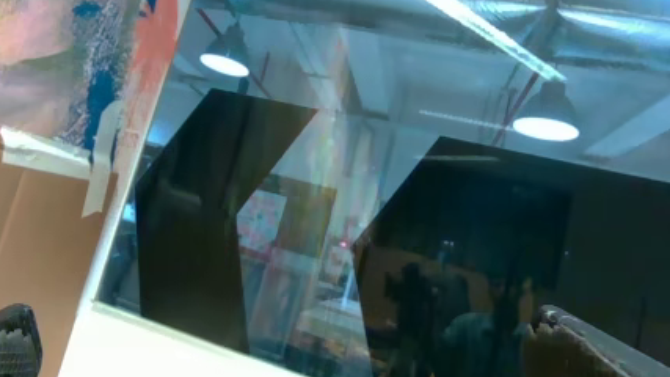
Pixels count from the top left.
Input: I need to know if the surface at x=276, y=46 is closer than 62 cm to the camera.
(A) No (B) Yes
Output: (A)
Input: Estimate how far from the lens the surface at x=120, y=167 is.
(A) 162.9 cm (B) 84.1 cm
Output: (B)
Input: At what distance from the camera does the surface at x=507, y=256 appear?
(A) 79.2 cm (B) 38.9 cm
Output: (A)
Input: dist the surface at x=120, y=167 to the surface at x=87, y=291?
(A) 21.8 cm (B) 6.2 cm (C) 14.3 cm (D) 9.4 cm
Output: (A)
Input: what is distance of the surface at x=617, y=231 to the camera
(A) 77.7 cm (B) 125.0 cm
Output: (A)
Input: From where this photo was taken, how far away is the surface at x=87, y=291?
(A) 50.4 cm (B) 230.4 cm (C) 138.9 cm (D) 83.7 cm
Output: (D)
